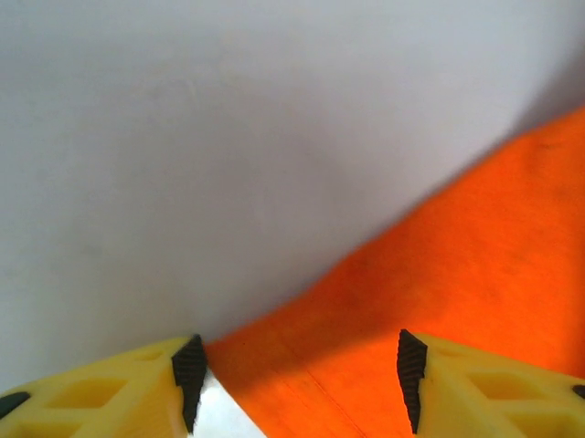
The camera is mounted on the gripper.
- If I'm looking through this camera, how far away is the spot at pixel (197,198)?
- 8.6 cm
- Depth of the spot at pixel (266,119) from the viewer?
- 8.7 cm
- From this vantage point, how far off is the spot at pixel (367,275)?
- 10.4 cm
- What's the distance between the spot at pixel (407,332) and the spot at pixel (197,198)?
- 6.1 cm
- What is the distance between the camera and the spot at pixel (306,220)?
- 9.4 cm
